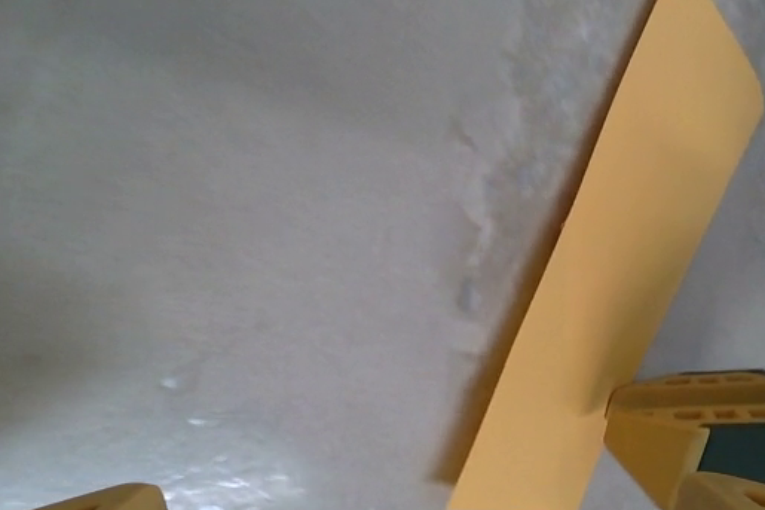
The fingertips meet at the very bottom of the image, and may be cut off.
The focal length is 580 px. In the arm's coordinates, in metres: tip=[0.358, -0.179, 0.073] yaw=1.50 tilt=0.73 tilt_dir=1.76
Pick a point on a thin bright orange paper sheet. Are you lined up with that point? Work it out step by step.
Thin bright orange paper sheet: pixel (685, 112)
Where the gripper would land if it went straight down: (257, 387)
Error right in the image ≈ 0.182 m
Error up in the image ≈ 0.064 m
Image right, in the arm's axes = (cos(yaw), sin(yaw)) = (cos(1.50), sin(1.50)) = (0.071, 0.997)
Image up, in the arm's axes = (-sin(yaw), cos(yaw)) = (-0.997, 0.071)
Move = error right · image right + error up · image up = 0.182 · (0.071, 0.997) + 0.064 · (-0.997, 0.071) = (-0.051, 0.186) m
Goal = tip + move = (0.358, -0.179) + (-0.051, 0.186) = (0.307, 0.007) m
Distance to move = √((-0.051)² + 0.186²) = 0.193 m
Lined up (within 0.02 m)? 0.193 ≥ 0.02, so no
